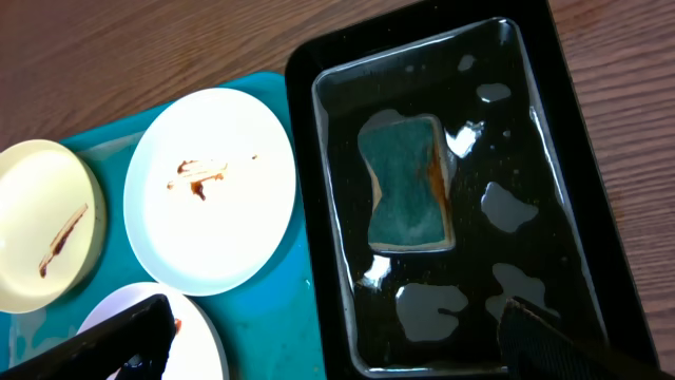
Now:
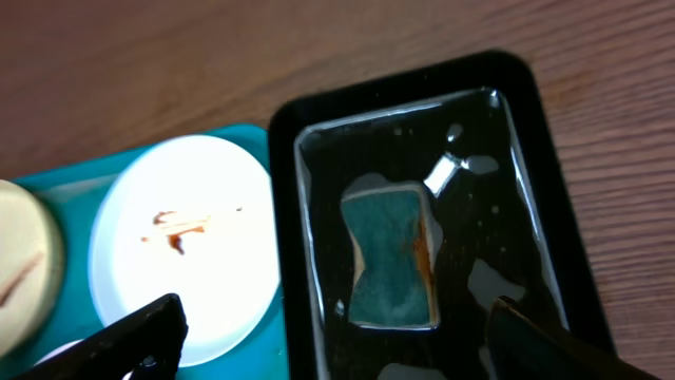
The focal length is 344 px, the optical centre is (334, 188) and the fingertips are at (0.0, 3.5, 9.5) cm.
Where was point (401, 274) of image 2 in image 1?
[416, 197]
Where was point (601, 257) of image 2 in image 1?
[615, 174]
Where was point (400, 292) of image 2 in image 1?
[416, 214]
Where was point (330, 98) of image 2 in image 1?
[343, 37]
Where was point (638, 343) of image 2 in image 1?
[650, 253]
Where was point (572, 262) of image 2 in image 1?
[585, 182]
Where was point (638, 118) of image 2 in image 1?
[657, 34]
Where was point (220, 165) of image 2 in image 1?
[236, 115]
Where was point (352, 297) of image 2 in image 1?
[371, 221]
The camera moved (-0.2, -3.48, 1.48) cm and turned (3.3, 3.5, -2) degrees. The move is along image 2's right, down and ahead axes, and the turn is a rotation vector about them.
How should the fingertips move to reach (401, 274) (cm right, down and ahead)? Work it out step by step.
Same point in image 1: (416, 197)
Lens distortion: small
Without the rotation = (416, 197) rotated by (-3.3, -3.5, 2) degrees = (394, 219)
Disparity in y = 219 − 274 = -55 px
Pixels from centre = 219 − 188 = 31 px
Depth = (focal length × move down − pixels from centre × move ahead) / disparity = (344 × (-3.48) − 31 × 1.48) / (-55) = (-1197.12 − 45.88) / (-55) = -1243 / (-55) = 22.6 cm
Right of the camera = (x − centre x) × depth / focal length = (401 − 334) × 22.6 / 344 = 4.4 cm
Down from the camera = (y − centre y) × depth / focal length = (274 − 188) × 22.6 / 344 = 5.7 cm
Offset = (right, down, depth) − fingertips = (4.4, 5.7, 22.6) − (0.0, 3.5, 9.5) = (4.4, 2.2, 13.1) cm
Between the fingers? no
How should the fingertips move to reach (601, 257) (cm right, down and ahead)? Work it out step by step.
Same point in image 1: (615, 174)
Lens distortion: small
Without the rotation = (615, 174) rotated by (-3.3, -3.5, 2) degrees = (582, 203)
Disparity in y = 203 − 257 = -54 px
Pixels from centre = 203 − 188 = 15 px
Depth = (focal length × move down − pixels from centre × move ahead) / disparity = (344 × (-3.48) − 15 × 1.48) / (-54) = (-1197.12 − 22.2) / (-54) = -1219.32 / (-54) = 22.6 cm
Right of the camera ≈ 17.8 cm
Down from the camera ≈ 4.6 cm
Offset = (right, down, depth) − fingertips = (17.8, 4.6, 22.6) − (0.0, 3.5, 9.5) = (17.8, 1.1, 13.1) cm
Between the fingers? no
